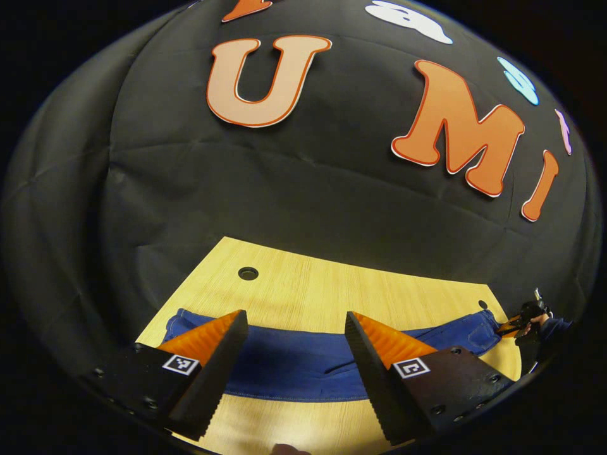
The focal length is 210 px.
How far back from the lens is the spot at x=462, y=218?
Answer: 45.1 cm
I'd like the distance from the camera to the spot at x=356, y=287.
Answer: 55.7 cm
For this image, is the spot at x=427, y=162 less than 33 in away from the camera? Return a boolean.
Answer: True
